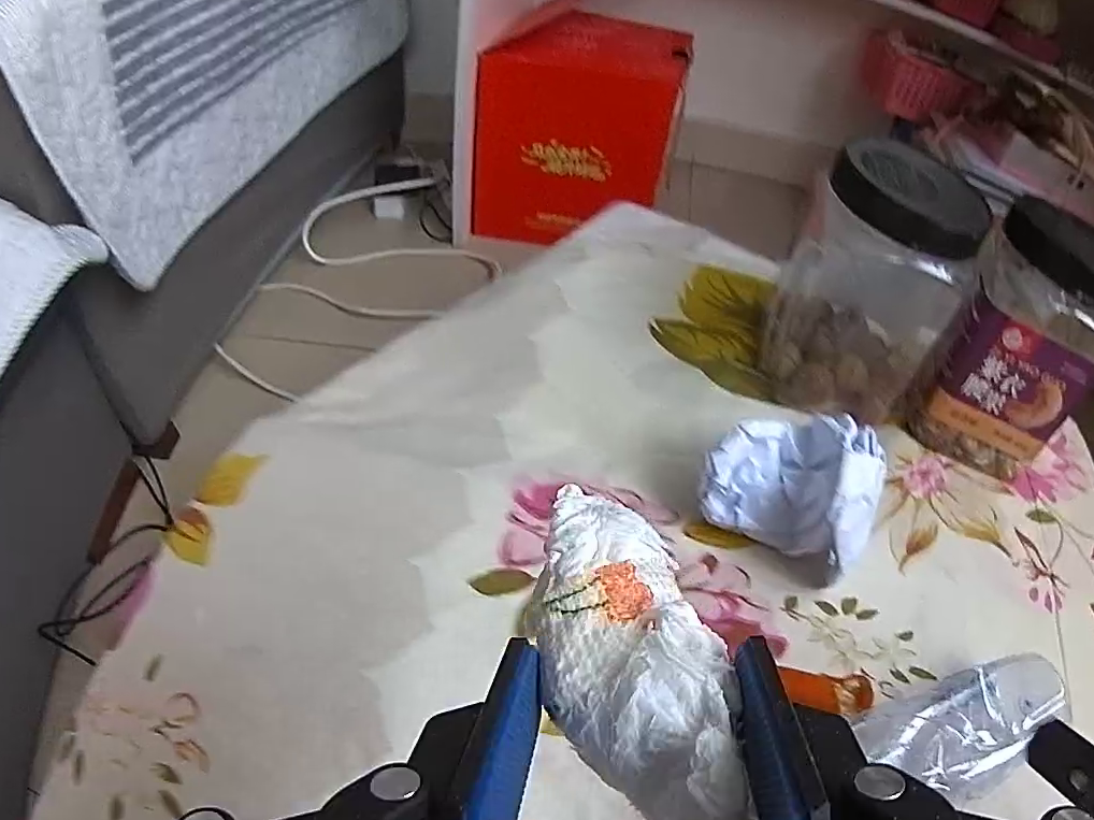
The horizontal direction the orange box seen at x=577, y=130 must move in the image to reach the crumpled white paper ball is right.
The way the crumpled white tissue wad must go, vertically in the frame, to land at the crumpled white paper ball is up.
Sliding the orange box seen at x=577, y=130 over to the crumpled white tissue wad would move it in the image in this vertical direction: down.
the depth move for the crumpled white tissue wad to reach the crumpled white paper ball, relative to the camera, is farther
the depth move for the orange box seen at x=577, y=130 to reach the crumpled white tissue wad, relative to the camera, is closer
